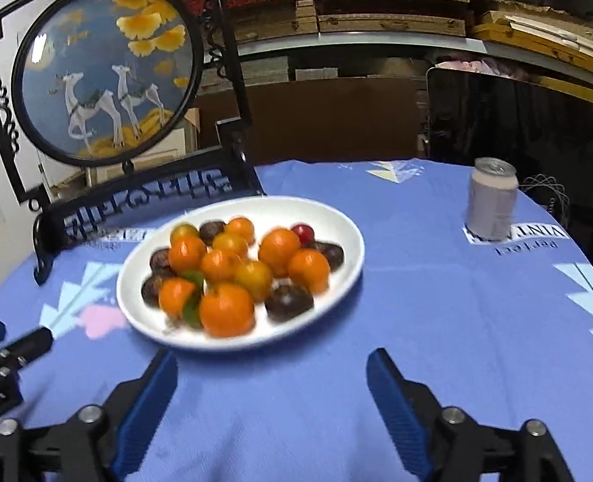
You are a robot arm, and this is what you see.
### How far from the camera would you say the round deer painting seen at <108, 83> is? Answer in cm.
about 35.4cm

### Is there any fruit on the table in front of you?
Yes, there is fruit on the table.

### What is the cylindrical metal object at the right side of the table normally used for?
Holding a drink

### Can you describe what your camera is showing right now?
A white oval plate of orange and dark fruits sits on a blue patterned tablecloth, with a round framed deer picture on the left, a drink can on the right and gripper fingers in the foreground.

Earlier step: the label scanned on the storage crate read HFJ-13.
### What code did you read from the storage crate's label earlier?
HFJ-13

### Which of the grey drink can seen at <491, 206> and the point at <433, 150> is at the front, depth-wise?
the grey drink can seen at <491, 206>

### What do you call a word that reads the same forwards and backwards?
A word that reads the same in both directions is called a palindrome.

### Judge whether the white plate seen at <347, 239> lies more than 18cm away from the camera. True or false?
true

